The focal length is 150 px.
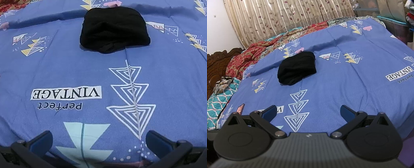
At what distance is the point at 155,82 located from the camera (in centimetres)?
33.3

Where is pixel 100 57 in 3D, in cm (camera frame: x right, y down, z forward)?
(-0.9, -7.4, 41.6)

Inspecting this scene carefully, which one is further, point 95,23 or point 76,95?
point 95,23

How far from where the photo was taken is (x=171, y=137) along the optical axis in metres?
0.239

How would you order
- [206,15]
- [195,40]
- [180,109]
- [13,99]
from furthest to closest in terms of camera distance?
1. [206,15]
2. [195,40]
3. [13,99]
4. [180,109]

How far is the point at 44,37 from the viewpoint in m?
0.529

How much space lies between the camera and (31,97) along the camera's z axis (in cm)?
31.9

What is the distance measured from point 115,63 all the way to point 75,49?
14.2 cm

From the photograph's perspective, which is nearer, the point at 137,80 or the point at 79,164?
the point at 79,164

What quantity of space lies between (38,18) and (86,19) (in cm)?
35.1

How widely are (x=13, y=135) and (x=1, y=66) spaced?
11.77 inches

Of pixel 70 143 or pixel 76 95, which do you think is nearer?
pixel 70 143

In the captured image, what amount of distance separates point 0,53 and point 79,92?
427 millimetres

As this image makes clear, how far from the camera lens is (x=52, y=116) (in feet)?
0.927

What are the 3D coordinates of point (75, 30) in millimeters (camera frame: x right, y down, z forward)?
(-106, -207, 543)

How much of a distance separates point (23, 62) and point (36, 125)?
249mm

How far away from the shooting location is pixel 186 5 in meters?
0.604

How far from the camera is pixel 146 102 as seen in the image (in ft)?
0.974

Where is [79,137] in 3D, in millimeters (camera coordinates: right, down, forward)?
(-43, 94, 249)

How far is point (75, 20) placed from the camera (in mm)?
620

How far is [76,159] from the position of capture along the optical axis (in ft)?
0.786

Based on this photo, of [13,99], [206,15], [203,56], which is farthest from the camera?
[206,15]

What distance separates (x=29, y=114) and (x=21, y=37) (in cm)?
43.7
